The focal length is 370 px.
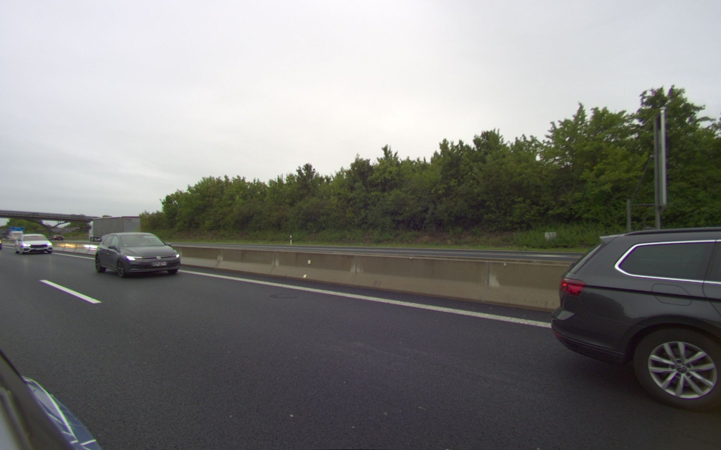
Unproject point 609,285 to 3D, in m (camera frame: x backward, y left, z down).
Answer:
(-3.34, -2.27, 0.53)

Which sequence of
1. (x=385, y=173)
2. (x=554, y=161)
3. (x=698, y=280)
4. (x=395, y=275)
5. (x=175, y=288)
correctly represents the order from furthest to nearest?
1. (x=385, y=173)
2. (x=554, y=161)
3. (x=175, y=288)
4. (x=395, y=275)
5. (x=698, y=280)

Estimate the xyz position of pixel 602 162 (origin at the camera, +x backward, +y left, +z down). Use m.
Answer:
(-30.00, -19.86, -4.76)

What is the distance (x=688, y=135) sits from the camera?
26901 mm

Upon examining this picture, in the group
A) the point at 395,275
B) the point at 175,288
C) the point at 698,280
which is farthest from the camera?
the point at 175,288

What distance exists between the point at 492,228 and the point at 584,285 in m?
32.2

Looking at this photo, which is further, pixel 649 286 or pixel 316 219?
pixel 316 219

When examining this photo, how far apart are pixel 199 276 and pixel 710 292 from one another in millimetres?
12709

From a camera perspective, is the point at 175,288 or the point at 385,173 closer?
the point at 175,288

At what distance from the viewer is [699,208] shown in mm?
25620

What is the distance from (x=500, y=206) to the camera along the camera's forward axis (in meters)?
33.3

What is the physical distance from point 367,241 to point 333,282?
29964 mm

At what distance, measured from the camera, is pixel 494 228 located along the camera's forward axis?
109 feet

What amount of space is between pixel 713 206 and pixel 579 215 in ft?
25.3

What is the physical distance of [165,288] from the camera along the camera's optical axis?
989cm

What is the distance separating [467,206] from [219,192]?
47433mm

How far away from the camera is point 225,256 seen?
46.1 feet

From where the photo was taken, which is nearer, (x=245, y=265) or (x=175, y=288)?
(x=175, y=288)

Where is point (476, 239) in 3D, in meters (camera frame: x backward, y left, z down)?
(-33.29, -10.83, 1.37)

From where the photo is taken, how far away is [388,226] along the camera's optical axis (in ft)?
130

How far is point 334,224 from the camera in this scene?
44323mm

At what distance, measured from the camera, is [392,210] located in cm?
3947

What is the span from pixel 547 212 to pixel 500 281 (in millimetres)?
29385
